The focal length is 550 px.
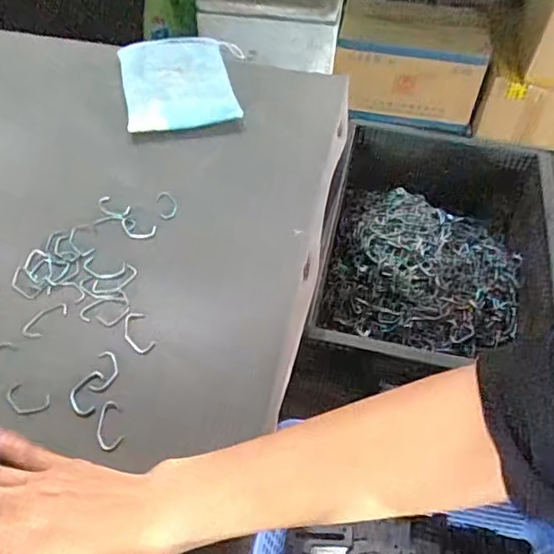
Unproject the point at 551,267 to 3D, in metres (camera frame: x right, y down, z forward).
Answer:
(0.329, -0.012, 0.664)

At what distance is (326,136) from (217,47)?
6.92 inches

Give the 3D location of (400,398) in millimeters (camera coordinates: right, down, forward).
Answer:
(71, 70, 317)

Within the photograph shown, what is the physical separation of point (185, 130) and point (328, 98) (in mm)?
170

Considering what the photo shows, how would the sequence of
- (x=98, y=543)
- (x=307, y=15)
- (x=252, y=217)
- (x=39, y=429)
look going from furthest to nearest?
(x=307, y=15), (x=252, y=217), (x=39, y=429), (x=98, y=543)

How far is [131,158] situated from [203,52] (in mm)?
177

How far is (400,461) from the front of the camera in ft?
0.98

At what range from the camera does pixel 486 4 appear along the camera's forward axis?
167.8 cm

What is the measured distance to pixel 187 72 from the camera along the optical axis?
618mm

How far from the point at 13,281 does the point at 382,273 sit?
1.204 feet

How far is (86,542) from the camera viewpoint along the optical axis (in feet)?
0.94

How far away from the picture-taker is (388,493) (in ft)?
0.99

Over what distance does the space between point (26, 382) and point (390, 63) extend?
4.971 ft

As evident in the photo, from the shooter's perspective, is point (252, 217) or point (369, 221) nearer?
point (252, 217)

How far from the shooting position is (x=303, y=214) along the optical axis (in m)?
0.62

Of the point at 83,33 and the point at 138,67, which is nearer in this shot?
the point at 138,67

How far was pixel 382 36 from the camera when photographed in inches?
64.08

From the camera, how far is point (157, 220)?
505 millimetres

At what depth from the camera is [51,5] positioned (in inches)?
85.07

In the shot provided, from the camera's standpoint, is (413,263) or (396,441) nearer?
(396,441)

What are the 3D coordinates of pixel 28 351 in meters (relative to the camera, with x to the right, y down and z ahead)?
(-0.186, 0.055, 0.413)

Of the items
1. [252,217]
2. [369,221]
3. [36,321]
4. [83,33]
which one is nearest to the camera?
[36,321]

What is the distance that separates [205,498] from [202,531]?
1.7 cm
